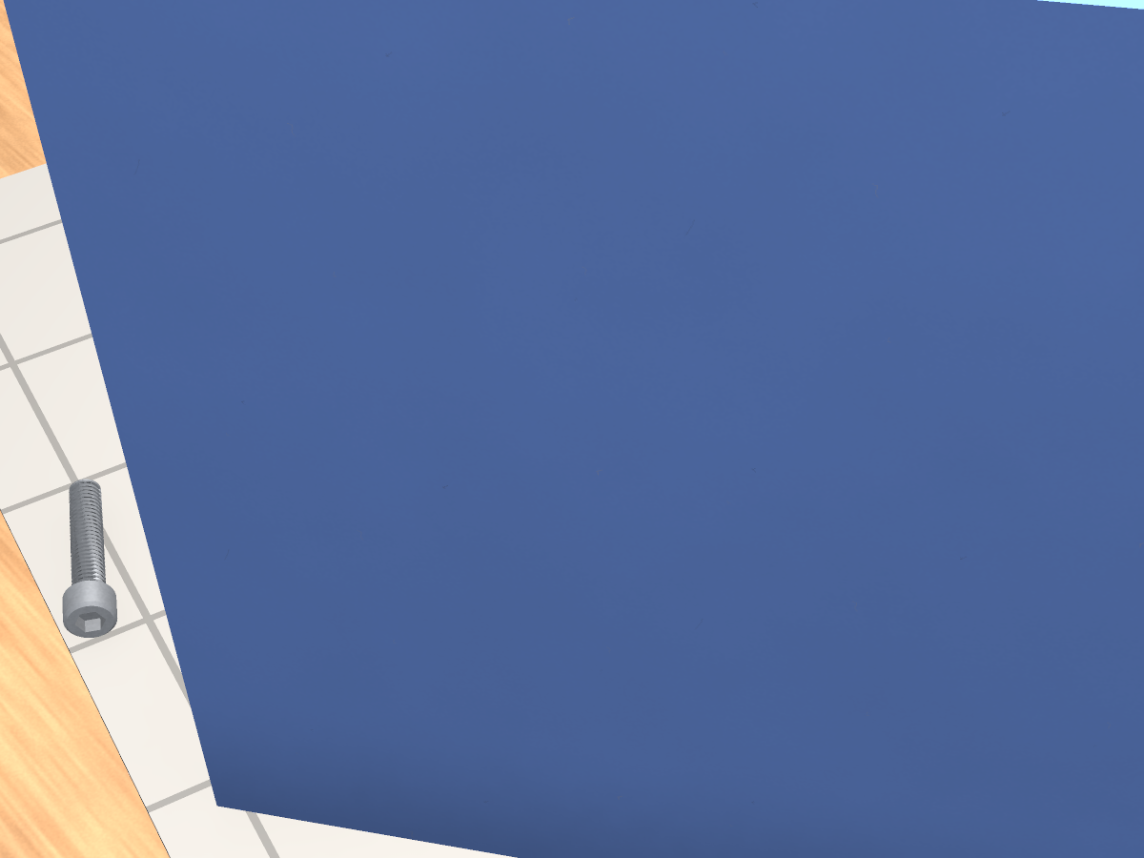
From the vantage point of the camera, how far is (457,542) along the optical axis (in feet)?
1.34

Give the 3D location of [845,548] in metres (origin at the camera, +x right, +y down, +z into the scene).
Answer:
(0.047, 0.021, 0.386)

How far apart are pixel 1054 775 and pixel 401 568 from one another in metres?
0.13

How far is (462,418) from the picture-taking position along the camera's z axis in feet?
1.27

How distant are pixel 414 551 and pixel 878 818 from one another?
10.5 centimetres

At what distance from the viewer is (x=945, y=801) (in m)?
0.43

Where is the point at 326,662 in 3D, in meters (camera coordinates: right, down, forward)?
(-0.048, 0.046, 0.443)

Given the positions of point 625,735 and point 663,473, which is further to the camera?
point 625,735

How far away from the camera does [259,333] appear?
0.38m

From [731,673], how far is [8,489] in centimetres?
22.8

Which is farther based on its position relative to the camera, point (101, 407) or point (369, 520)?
point (101, 407)

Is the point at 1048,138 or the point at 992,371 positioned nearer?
the point at 1048,138

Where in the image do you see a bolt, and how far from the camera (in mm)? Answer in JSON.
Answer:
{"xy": [88, 566], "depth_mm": 529}

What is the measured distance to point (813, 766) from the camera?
1.406 feet

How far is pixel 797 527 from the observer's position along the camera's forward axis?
1.263ft

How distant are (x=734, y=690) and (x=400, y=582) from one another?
2.58 inches

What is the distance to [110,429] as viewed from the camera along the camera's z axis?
57.7 centimetres

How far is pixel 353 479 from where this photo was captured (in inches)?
15.90
